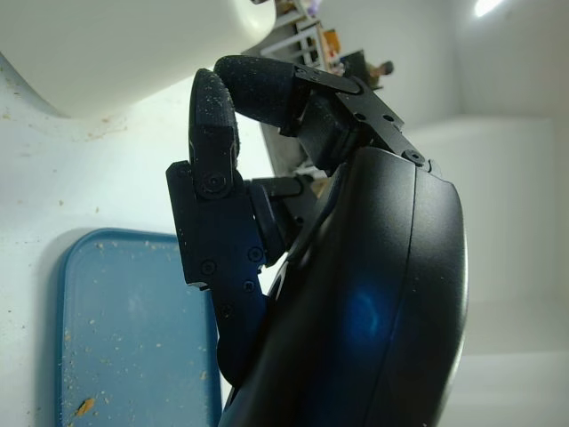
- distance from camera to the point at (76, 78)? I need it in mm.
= 174
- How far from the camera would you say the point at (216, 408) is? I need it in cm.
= 26.3
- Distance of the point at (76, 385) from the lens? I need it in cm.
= 17.0
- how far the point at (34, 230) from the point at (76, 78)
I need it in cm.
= 10.4
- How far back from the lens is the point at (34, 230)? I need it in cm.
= 17.2
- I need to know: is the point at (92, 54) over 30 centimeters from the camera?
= No
